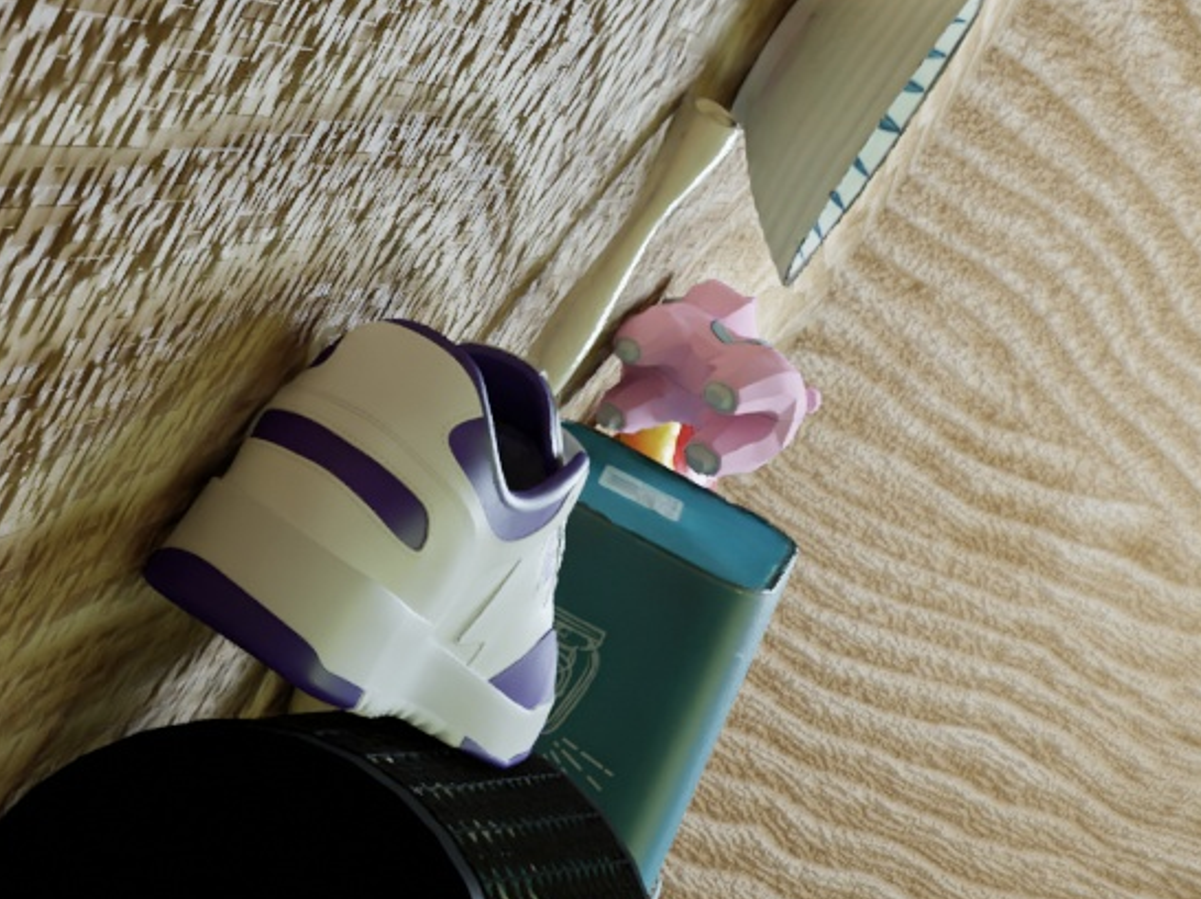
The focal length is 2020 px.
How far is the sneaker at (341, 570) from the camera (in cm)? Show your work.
Edges: (145, 561), (551, 709)
True size across the line of sight ≈ 13.3 cm
Apparent size = √((551 - 145)² + (709 - 561)²) = 432 px
Depth = focal length × true size / apparent size = 2020 × 13.3 / 432 = 62.2 cm
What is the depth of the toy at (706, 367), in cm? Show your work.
Edges: (592, 419), (756, 305)
True size across the line of sight ≈ 11.1 cm
Apparent size = √((756 - 592)² + (419 - 305)²) = 200 px
Depth = focal length × true size / apparent size = 2020 × 11.1 / 200 = 112.1 cm
